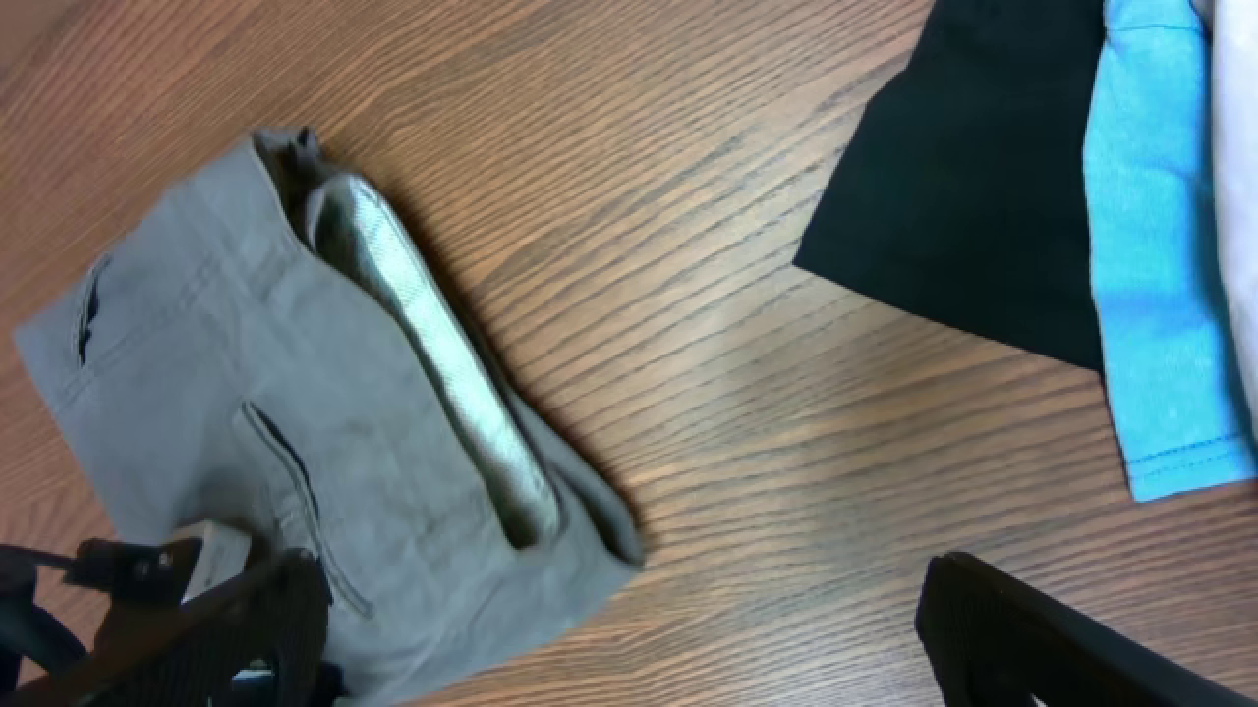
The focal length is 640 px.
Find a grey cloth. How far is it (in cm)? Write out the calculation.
Position in the image: (260, 413)
Edge pixels: (140, 226), (488, 665)
Size in the image = sqrt((488 - 140)^2 + (665 - 226)^2) = 560 px
Real size: about 28.9 cm
Distance from the camera = focal length * real size / size in the image = 640 * 28.9 / 560 = 33.0 cm
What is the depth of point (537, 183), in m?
0.299
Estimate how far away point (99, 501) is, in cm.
42.4
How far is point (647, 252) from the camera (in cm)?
28.7
